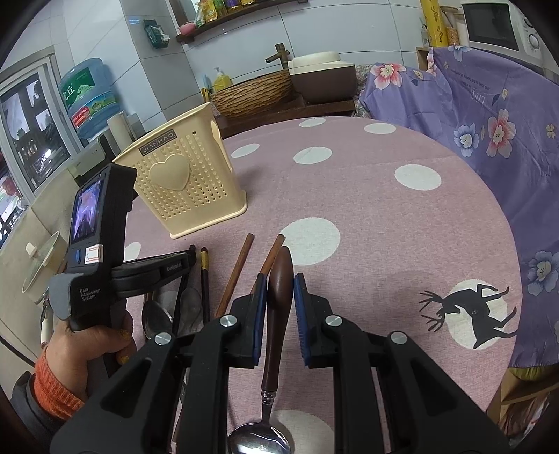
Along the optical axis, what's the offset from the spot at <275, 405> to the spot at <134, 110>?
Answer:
That's about 645 millimetres.
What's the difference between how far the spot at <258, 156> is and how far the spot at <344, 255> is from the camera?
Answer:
Roughly 231 millimetres.
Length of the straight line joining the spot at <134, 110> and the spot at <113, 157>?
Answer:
Approximately 293 millimetres.
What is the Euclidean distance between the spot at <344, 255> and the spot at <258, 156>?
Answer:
I get 309 millimetres.
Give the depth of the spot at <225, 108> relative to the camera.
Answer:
That's 763 millimetres.
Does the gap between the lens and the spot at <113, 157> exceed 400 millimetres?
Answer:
Yes.
